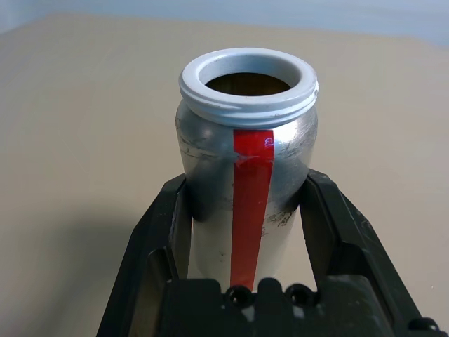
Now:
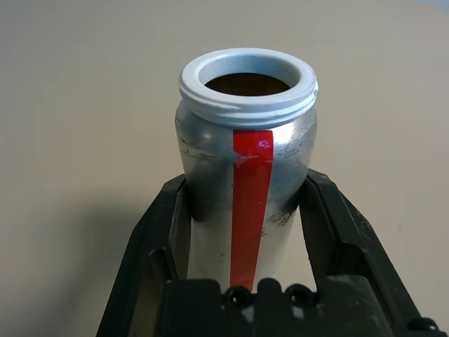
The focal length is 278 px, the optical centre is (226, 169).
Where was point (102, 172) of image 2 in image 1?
hidden
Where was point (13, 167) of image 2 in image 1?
[92, 176]
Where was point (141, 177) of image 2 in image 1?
hidden
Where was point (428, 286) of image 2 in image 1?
out of view
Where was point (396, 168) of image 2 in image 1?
out of view
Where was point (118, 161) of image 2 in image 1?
hidden
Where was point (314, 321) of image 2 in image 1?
on the gripper
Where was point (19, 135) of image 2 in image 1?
[91, 146]
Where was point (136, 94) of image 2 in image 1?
hidden
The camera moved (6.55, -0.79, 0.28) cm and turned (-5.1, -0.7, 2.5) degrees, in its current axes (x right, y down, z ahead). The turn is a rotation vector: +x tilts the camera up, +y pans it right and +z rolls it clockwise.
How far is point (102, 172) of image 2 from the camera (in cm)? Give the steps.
Match in image 1: hidden, so can't triangulate
Estimated depth: about 22.6 cm
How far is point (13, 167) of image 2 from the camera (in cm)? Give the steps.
Match in image 1: (92, 176)
Lens distortion: small
Without the rotation = (92, 176) rotated by (5.1, 0.7, -2.5) degrees = (96, 157)
Parallax in x = 96 - 13 = 83 px
Pixels from centre = 96 - 226 = -130 px
Depth = (focal length * move right - pixels from centre * move ahead) / parallax = (278 * 6.55 - (-130) * 0.28) / 83 = (1820.9 - (-36.4)) / 83 = 1857.3 / 83 = 22.4 cm
